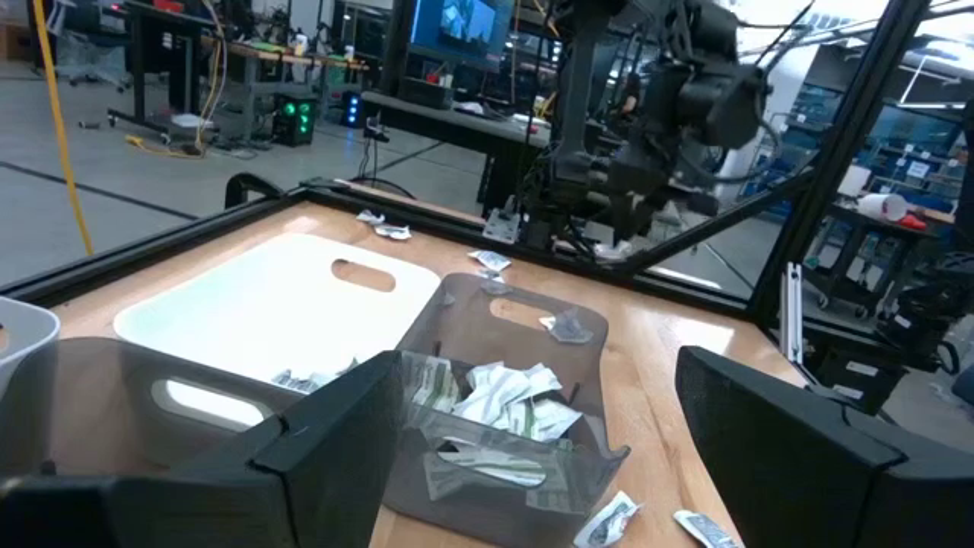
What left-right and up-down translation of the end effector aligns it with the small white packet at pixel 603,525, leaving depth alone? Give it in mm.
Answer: Right: 59 millimetres / down: 192 millimetres
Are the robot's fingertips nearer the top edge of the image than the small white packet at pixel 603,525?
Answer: Yes
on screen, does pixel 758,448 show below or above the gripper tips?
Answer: Below
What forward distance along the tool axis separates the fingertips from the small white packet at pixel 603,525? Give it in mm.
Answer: 137 millimetres
